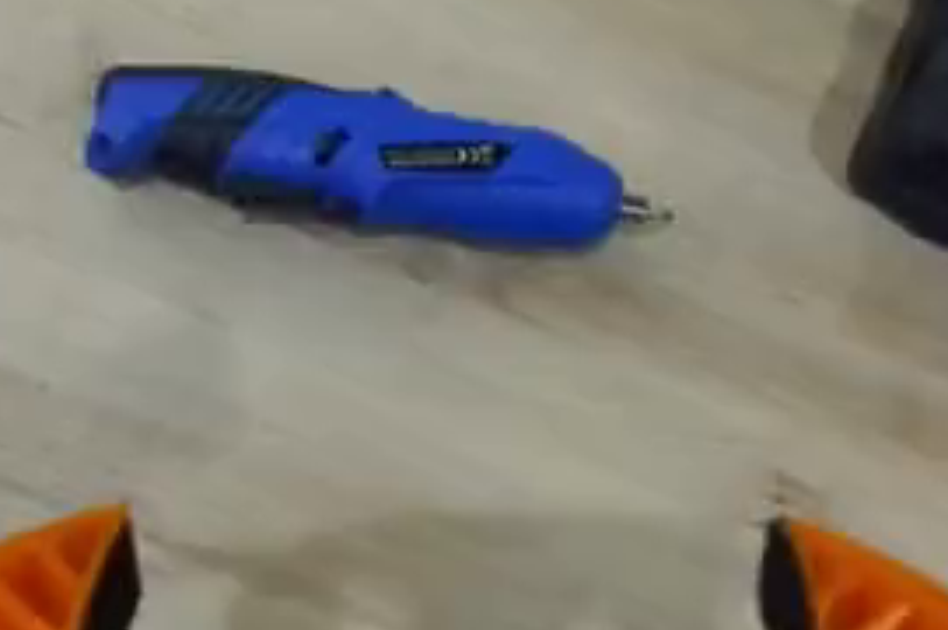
What does the blue electric screwdriver measure across? In centimeters, please. No need to be exact. Say it as you would aloud.
Answer:
five centimetres
The length of the blue electric screwdriver is what? In centimeters, please. No need to be exact. Say it as you would aloud.
Answer:
twenty-three centimetres
What's the range from the camera to the blue electric screwdriver? In centimeters, please. No need to be exact. Say it as you would aloud.
Answer:
forty-seven centimetres
